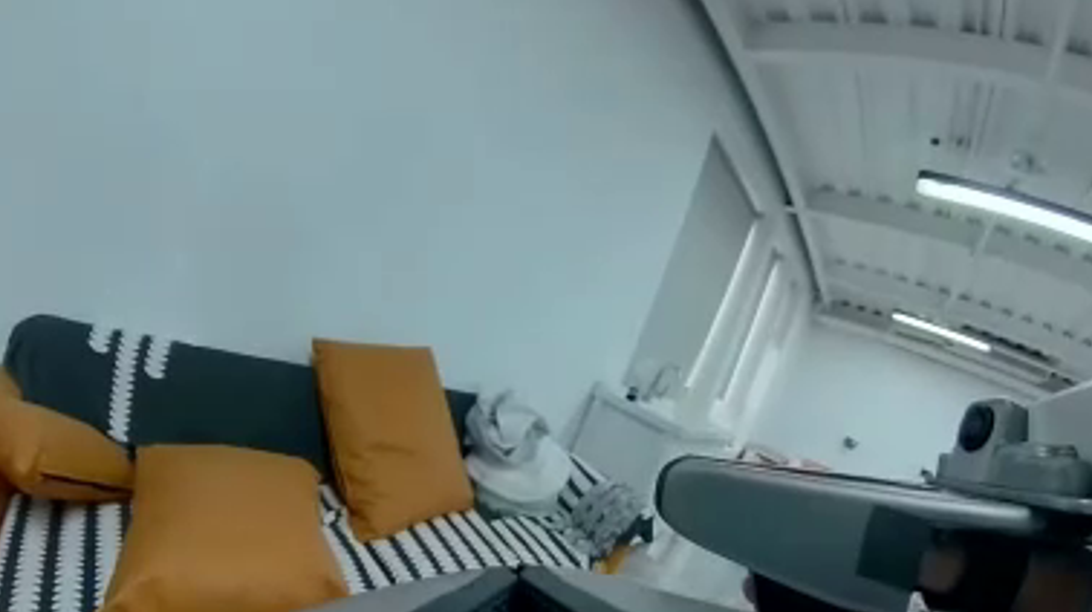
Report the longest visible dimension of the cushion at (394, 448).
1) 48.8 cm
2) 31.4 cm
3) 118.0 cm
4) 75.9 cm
1)
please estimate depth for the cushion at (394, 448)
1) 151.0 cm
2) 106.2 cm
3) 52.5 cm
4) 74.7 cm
2)
